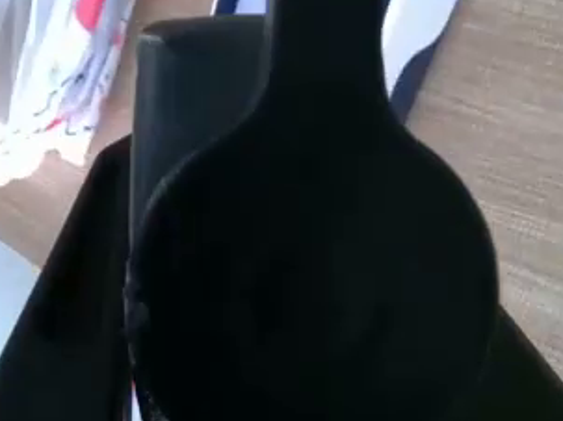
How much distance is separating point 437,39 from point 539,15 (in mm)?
44

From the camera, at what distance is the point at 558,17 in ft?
0.96

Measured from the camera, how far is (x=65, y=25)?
35.4 cm

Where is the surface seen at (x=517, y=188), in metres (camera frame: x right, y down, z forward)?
(0.105, -0.010, 0.297)

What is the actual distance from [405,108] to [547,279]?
0.10 metres

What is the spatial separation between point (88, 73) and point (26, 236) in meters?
0.15

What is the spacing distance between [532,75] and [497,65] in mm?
16

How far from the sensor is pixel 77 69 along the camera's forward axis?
369mm

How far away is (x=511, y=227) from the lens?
29.8cm

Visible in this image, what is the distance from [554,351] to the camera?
0.949 ft

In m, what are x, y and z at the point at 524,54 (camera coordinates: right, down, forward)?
(0.109, -0.072, 0.297)

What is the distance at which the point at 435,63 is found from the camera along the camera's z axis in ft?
1.03

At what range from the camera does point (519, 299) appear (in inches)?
11.63

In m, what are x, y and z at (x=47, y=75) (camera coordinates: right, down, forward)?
(-0.147, -0.086, 0.364)

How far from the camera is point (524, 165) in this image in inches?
11.64

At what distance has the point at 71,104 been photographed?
0.38 meters
